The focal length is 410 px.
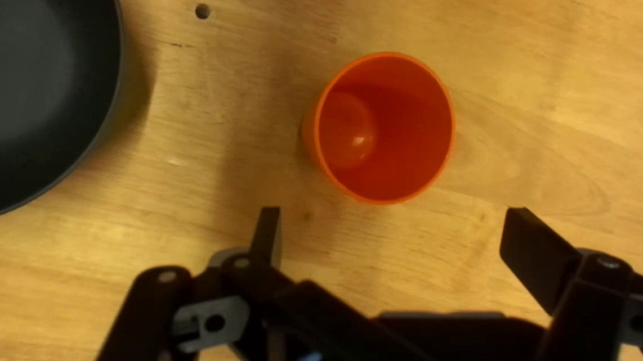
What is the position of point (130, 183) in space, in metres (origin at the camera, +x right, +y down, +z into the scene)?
(-0.124, 0.002, 0.268)

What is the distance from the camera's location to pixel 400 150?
0.267m

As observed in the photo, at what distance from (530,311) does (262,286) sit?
1.064ft

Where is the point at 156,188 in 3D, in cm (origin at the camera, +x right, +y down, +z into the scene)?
(-10.9, 0.5, 27.2)

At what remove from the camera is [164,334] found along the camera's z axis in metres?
0.087

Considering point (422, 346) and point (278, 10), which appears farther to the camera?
point (278, 10)

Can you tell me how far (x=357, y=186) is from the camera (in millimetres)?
255

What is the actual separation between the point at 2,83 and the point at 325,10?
20.5 centimetres

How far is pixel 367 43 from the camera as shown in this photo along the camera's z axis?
0.295 m

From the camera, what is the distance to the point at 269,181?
28.9 cm

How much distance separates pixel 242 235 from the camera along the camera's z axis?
288mm

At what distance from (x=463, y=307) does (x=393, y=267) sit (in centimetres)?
7.2

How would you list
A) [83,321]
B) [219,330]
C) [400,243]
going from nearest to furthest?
[219,330] → [83,321] → [400,243]

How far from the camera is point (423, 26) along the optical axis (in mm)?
304

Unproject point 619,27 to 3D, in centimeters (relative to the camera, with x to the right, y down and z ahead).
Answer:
(24.7, -12.7, 34.5)

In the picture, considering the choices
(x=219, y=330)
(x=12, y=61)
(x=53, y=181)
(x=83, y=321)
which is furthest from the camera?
(x=83, y=321)

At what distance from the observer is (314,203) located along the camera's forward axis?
0.978 feet

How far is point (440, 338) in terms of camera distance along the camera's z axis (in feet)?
0.291

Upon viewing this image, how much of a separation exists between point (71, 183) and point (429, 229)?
252mm

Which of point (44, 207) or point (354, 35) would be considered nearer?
point (44, 207)

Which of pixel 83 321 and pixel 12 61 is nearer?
pixel 12 61

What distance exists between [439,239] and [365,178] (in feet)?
0.314

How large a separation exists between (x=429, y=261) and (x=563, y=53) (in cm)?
20.0
